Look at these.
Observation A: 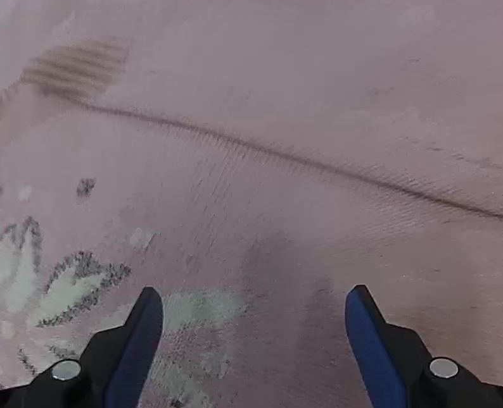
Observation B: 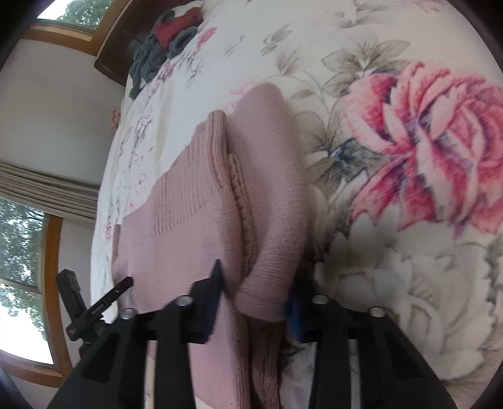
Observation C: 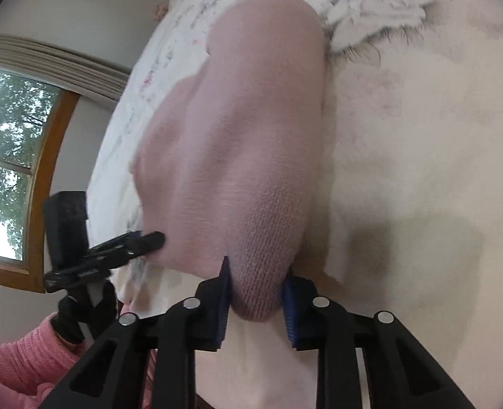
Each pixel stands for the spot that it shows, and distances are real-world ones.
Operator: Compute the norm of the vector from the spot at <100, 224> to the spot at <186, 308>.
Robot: Around 703 millimetres.
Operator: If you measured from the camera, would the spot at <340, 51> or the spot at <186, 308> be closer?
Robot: The spot at <186, 308> is in front.
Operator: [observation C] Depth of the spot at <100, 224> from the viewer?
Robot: Close to 589 millimetres.
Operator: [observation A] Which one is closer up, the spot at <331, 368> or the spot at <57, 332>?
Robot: The spot at <331, 368> is nearer.
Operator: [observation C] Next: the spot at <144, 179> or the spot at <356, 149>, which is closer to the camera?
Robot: The spot at <356, 149> is the nearer one.
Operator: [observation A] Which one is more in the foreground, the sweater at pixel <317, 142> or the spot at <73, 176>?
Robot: The sweater at pixel <317, 142> is closer to the camera.
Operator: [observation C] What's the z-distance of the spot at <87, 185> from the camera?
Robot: Approximately 1235 millimetres.
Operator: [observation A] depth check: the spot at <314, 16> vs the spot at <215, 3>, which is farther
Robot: The spot at <215, 3> is more distant.
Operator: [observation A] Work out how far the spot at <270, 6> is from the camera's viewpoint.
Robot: Roughly 205 millimetres.
